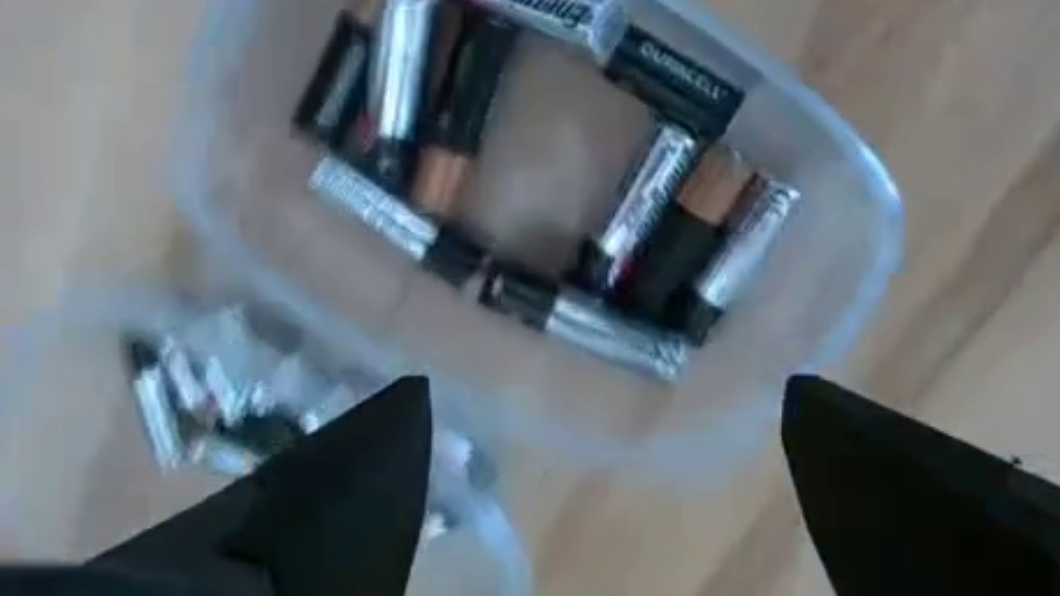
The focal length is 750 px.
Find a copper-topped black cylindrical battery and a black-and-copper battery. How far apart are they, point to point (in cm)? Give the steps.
Copper-topped black cylindrical battery: pixel (332, 103), depth ≈ 20.0 cm
Black-and-copper battery: pixel (671, 82), depth ≈ 18.4 cm
Gap across the image ≈ 8.8 cm
Depth gap = 20.0 - 18.4 = 1.6 cm
Distance = √(gap across the image² + depth gap²) = √(8.8² + 1.6²) = 8.9 cm
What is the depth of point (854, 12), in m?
0.193
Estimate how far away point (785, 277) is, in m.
0.221
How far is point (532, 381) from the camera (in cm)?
23.6
